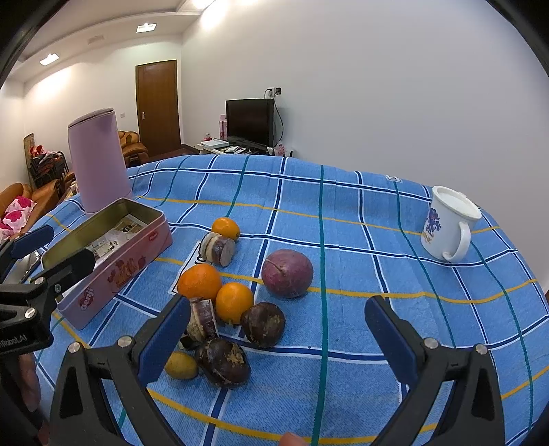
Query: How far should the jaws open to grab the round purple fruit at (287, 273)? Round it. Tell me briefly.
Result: The round purple fruit at (287, 273): about 5 cm.
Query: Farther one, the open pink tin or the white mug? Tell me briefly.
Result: The white mug is more distant.
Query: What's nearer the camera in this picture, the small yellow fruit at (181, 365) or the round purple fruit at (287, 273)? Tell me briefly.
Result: The small yellow fruit is the nearer one.
